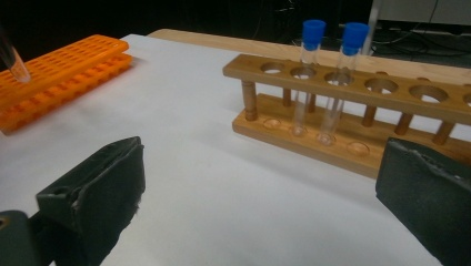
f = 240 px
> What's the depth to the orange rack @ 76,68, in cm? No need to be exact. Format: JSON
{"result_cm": 39}
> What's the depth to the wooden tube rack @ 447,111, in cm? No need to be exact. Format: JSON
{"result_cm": 15}
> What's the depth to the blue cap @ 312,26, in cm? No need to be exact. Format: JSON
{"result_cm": 18}
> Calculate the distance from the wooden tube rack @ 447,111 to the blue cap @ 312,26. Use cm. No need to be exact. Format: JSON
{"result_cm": 11}
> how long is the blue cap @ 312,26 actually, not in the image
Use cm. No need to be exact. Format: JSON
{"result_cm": 2}
